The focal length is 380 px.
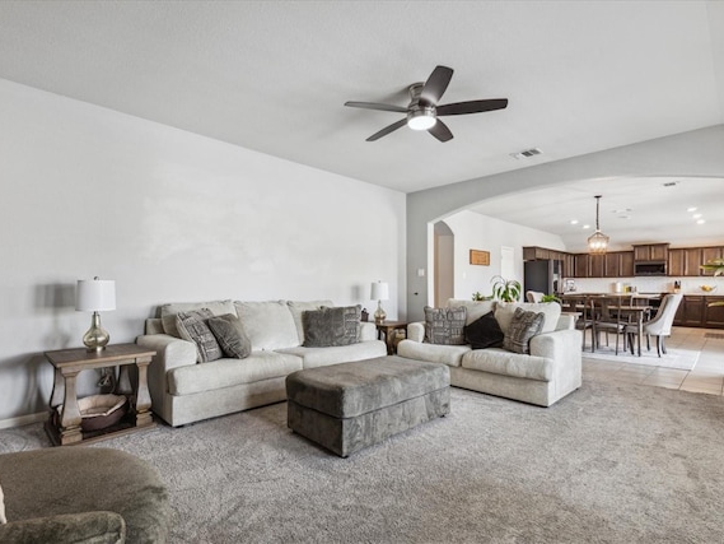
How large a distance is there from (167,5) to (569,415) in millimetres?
4192

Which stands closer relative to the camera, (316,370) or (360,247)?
(316,370)

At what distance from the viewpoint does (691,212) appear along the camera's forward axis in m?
7.65

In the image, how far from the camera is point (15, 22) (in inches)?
93.9

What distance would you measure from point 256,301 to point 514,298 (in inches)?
178

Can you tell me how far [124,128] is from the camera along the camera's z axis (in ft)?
11.9

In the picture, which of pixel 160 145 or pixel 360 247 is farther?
pixel 360 247

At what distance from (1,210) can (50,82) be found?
111 cm

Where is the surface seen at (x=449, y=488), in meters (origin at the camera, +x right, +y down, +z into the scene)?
(0.49, 1.21, 2.14)

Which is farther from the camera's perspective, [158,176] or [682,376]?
[682,376]

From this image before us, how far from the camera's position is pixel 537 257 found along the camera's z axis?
9898 mm

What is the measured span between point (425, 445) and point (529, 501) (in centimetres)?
80

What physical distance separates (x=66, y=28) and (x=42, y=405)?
289 centimetres

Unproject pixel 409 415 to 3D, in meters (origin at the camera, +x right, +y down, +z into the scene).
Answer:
(0.35, 1.08, 2.88)

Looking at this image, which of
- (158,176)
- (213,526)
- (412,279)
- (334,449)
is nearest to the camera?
(213,526)

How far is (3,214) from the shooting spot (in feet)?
9.94

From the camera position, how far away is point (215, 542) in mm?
1706

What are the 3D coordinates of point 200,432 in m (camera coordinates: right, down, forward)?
(-1.24, 1.23, 2.93)

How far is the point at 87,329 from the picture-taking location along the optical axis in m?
3.39

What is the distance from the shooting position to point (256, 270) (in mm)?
4657

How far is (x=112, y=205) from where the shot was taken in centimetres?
356

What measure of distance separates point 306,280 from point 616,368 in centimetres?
431

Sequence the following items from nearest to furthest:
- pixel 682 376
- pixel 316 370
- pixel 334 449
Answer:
pixel 334 449 → pixel 316 370 → pixel 682 376
